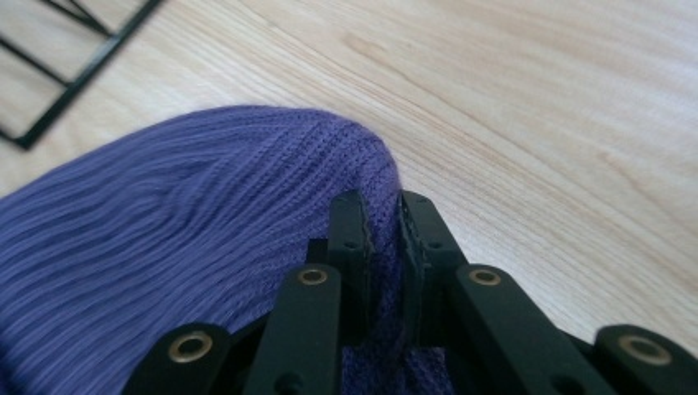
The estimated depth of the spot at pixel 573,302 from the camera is 4.9 in.
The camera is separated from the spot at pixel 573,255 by 5.0 in.
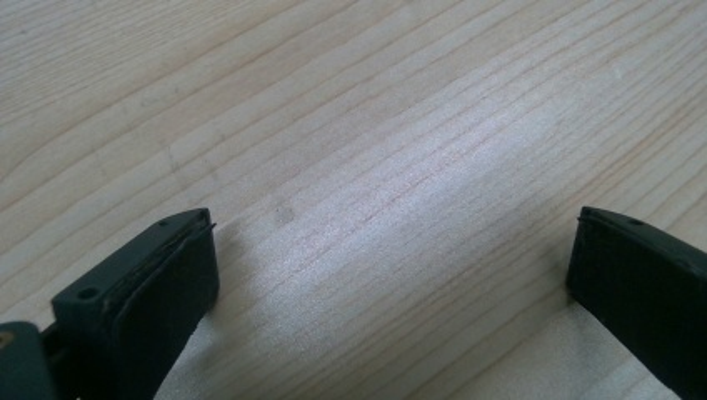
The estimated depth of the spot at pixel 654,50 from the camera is 4.6 in.
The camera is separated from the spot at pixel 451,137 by 4.3 in.
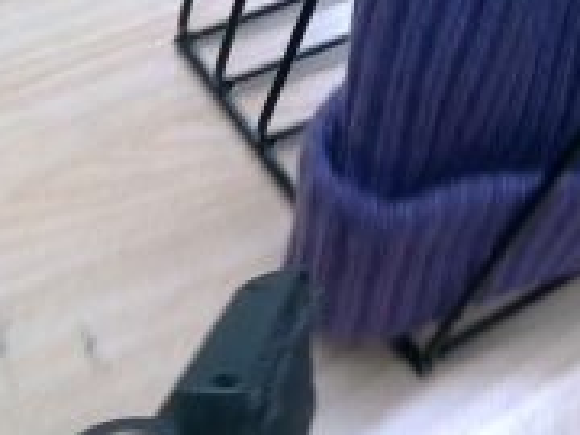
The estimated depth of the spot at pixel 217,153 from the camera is 9.5 in.
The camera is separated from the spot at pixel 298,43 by 8.7 in.
